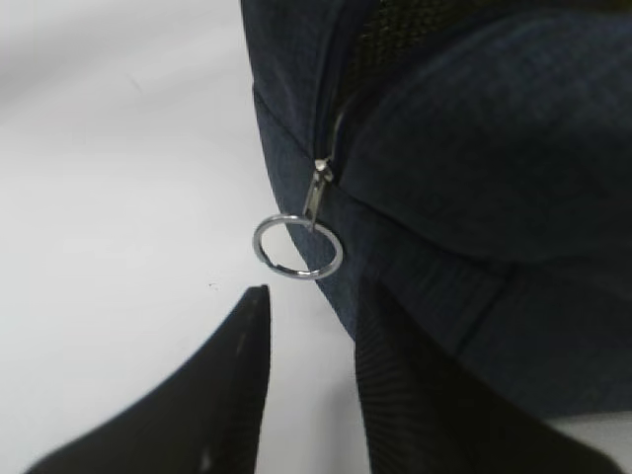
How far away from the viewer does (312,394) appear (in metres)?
0.20

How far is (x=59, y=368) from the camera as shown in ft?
0.72

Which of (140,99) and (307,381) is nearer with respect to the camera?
(307,381)

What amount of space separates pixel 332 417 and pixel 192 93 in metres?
0.27

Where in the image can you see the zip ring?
[297, 248]

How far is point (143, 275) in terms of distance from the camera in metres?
0.26

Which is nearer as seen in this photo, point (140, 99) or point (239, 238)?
point (239, 238)

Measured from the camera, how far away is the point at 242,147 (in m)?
0.33

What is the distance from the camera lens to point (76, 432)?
0.648ft

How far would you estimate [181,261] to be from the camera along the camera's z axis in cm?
26.1

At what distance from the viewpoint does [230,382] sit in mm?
77

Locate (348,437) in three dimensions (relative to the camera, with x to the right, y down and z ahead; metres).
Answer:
(0.012, 0.086, 0.191)

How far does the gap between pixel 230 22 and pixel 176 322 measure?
32.4cm

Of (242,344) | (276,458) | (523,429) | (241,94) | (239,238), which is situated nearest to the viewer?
(523,429)

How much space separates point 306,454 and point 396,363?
0.12 m

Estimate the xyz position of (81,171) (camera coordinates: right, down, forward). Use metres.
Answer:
(-0.154, -0.031, 0.317)

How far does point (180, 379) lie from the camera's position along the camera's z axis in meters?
0.08

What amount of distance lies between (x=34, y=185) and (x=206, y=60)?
0.566 ft
